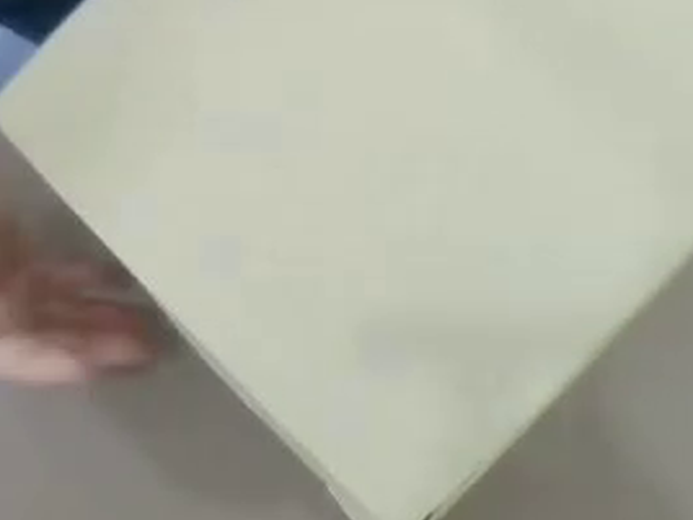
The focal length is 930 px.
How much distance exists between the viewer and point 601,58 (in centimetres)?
30.0

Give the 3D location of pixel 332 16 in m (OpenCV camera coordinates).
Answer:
(-0.006, -0.085, 0.318)

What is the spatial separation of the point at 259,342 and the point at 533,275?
9.0 cm

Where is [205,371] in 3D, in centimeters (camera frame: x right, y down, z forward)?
(-6.3, 4.8, 41.3)

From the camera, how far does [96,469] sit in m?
0.413

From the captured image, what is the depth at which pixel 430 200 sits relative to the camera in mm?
300

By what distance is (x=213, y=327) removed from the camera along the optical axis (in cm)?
30.3

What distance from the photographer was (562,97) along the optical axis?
300 millimetres

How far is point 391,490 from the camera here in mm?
283

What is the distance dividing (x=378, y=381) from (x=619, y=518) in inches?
5.98

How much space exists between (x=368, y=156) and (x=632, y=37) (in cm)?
9.7

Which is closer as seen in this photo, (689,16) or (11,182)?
(689,16)

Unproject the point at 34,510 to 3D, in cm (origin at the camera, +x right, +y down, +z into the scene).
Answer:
(-14.9, 11.2, 41.4)

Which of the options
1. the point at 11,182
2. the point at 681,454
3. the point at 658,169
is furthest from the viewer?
the point at 11,182

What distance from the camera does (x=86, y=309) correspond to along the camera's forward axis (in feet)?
1.284

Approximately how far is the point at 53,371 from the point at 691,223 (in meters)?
0.249

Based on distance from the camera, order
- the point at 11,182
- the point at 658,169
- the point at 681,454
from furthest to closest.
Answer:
the point at 11,182 → the point at 681,454 → the point at 658,169

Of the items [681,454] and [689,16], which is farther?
[681,454]

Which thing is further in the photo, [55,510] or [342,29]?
[55,510]

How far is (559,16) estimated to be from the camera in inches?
12.03

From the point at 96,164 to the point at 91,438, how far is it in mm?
152

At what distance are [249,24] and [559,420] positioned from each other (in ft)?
0.674

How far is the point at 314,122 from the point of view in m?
0.312
